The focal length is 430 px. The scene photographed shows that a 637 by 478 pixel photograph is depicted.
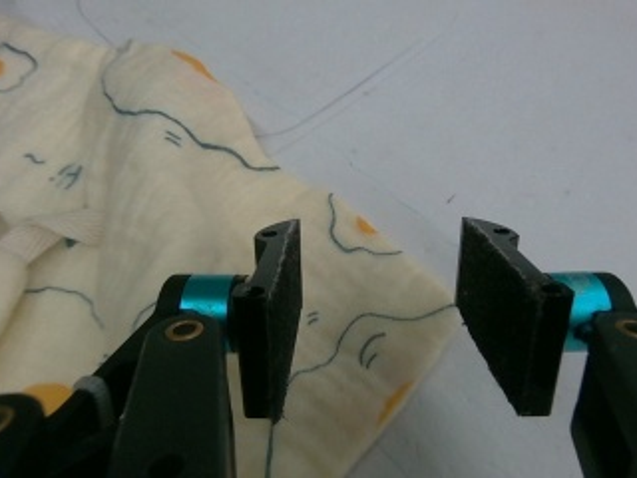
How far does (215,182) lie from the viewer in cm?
12.9

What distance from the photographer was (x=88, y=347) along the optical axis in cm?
12.0

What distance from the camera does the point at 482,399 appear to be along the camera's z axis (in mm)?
113

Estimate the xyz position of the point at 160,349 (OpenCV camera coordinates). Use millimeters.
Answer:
(-23, 16, 64)

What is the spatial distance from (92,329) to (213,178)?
0.054 meters

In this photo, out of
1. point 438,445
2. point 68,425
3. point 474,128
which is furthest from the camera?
point 474,128

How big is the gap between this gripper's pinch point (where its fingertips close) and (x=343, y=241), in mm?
27

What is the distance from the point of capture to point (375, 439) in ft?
0.359

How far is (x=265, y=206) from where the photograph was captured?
0.130 meters

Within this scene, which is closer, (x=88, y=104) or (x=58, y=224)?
(x=58, y=224)

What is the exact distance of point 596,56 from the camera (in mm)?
176

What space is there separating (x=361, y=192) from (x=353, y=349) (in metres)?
0.054

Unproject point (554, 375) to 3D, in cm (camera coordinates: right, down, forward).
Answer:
(3.9, 2.3, 6.9)

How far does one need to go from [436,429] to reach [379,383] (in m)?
0.018

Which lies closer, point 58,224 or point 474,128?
point 58,224

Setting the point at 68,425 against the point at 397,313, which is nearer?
the point at 68,425

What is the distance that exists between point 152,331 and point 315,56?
14.7 cm

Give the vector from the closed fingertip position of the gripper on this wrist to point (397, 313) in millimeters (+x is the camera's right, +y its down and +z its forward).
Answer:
(9, 15, 12)

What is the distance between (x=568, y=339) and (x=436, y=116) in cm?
11.1

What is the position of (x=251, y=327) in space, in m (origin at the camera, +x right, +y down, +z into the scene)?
(-0.011, 0.014, 0.071)

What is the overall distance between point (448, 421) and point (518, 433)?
0.018 meters

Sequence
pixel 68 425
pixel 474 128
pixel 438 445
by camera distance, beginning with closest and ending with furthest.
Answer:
pixel 68 425
pixel 438 445
pixel 474 128

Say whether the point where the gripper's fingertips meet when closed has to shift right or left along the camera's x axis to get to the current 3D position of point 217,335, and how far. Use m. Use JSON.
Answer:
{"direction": "left", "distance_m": 0.029}

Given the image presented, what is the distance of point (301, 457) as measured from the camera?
0.108 meters

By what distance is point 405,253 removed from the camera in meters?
0.135

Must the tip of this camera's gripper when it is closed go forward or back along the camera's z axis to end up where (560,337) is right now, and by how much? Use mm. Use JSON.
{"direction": "back", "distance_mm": 45}

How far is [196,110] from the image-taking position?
0.139 meters
